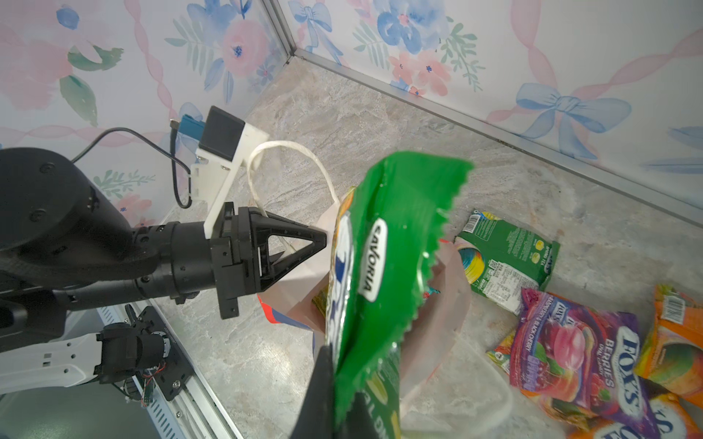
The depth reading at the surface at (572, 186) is 42.4 centimetres.
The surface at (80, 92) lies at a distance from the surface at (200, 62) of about 24.6 centimetres.
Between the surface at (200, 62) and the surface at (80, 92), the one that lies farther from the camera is the surface at (200, 62).
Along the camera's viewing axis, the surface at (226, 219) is 21.3 centimetres out.
